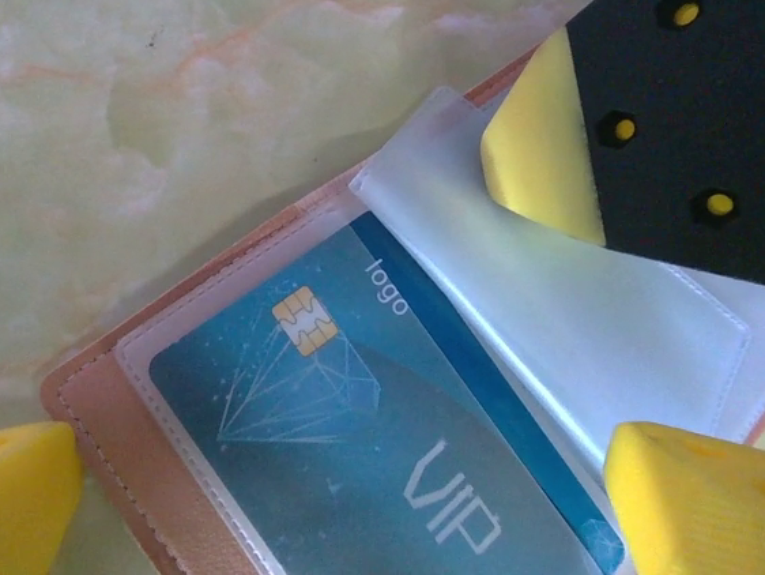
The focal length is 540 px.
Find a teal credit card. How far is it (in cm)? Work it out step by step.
Position in the image: (351, 414)
Opposite edges: (264, 550), (503, 378)
Apparent size = sqrt((503 - 264)^2 + (550 - 378)^2) = 294 px
Real size ≈ 5.7 cm
Depth = focal length * real size / apparent size = 540 * 5.7 / 294 = 10.5 cm
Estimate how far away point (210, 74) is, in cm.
11.8
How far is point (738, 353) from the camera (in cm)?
12.3
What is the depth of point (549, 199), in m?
0.10
